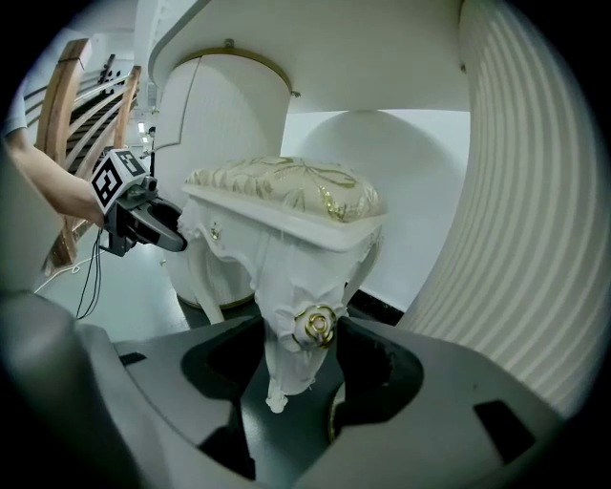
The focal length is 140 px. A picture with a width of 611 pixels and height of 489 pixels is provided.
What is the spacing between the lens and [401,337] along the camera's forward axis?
0.058m

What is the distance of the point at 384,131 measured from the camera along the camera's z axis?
1.063ft

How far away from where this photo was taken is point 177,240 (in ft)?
0.583

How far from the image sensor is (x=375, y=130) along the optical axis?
33.6 centimetres

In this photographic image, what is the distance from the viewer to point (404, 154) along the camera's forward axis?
30.8 centimetres

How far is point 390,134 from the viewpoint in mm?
316
